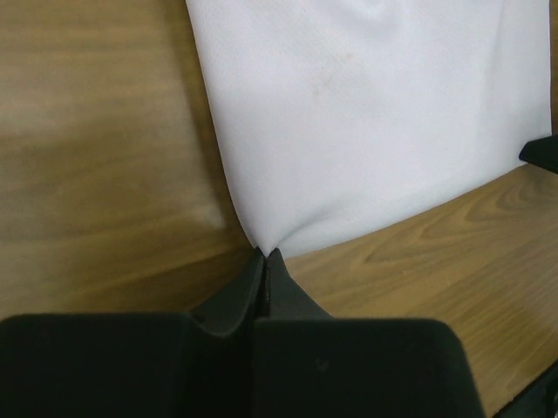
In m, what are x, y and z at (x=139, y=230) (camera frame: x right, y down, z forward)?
(-0.052, 0.006, 0.125)

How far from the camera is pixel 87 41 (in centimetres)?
10.9

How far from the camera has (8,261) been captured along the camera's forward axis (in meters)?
0.107

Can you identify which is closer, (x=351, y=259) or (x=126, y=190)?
(x=126, y=190)

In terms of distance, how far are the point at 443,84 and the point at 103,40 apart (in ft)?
0.535

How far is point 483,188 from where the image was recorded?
230mm

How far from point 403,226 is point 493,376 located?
18.4cm

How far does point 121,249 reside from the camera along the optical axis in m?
0.123

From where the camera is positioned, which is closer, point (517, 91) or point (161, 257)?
point (161, 257)

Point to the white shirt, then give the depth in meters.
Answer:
(366, 114), 0.159 meters

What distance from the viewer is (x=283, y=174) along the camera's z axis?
0.465 ft

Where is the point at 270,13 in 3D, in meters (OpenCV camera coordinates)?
(-0.004, -0.076, 0.129)

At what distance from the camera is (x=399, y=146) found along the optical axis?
0.173 metres

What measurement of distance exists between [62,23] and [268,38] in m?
0.068

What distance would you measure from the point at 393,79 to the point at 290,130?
2.49 inches

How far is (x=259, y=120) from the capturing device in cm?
13.4

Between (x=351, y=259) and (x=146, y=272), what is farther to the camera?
(x=351, y=259)

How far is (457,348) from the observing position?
32 millimetres
